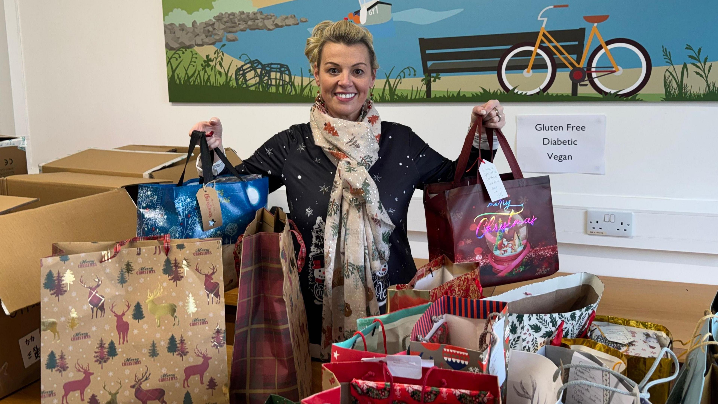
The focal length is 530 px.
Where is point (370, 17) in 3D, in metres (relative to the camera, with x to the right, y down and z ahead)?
(0.05, -0.73, 2.10)

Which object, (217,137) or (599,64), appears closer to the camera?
(217,137)

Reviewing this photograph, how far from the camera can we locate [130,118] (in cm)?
267

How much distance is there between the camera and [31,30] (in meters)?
2.79

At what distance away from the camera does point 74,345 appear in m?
0.98

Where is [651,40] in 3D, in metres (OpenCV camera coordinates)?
(0.98, -0.54, 1.77)

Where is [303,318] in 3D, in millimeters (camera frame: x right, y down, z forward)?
(-122, 256, 1169)

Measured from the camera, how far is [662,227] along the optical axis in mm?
1820

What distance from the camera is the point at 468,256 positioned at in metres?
1.25

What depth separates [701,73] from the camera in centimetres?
173

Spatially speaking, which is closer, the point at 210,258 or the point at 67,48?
the point at 210,258

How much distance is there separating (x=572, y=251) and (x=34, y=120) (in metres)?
2.79

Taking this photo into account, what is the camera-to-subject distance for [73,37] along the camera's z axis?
2715 millimetres

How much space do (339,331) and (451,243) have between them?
35 centimetres

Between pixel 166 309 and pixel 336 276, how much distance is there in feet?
1.46

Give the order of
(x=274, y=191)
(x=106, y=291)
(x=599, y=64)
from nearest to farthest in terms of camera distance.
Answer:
(x=106, y=291) → (x=599, y=64) → (x=274, y=191)

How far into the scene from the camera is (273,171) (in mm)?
1417

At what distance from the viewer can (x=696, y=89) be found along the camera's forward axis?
1.74m

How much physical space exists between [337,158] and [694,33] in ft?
4.22

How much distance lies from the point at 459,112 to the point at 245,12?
3.38 feet

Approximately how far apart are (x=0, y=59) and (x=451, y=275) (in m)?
2.86

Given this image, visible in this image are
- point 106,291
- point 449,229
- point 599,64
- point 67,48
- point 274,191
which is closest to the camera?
point 106,291

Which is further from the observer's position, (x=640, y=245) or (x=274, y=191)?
(x=274, y=191)
